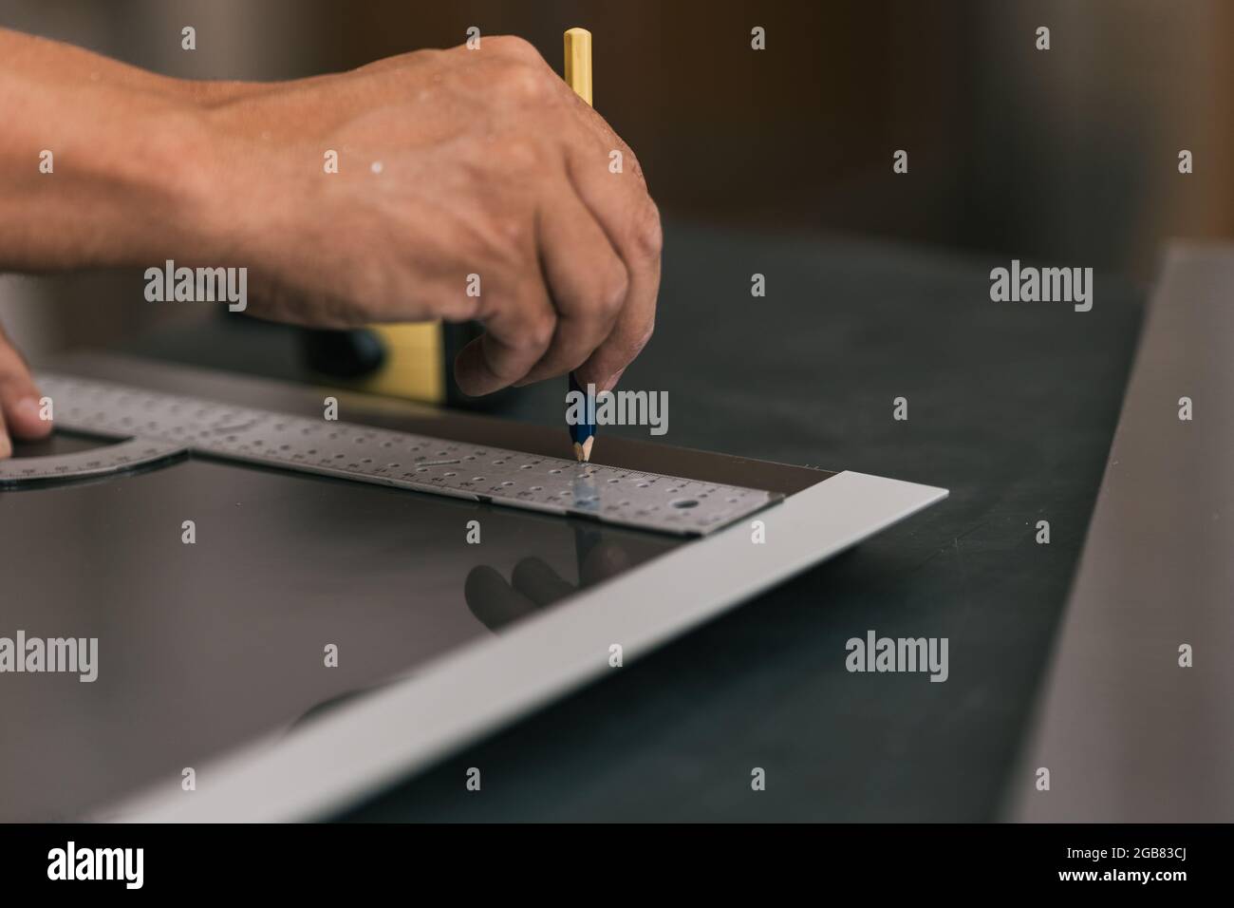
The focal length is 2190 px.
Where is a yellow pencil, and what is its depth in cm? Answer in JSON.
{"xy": [584, 91], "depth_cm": 61.3}
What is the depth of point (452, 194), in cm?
56.3
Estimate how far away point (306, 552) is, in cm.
57.2
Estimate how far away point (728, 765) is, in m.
0.50
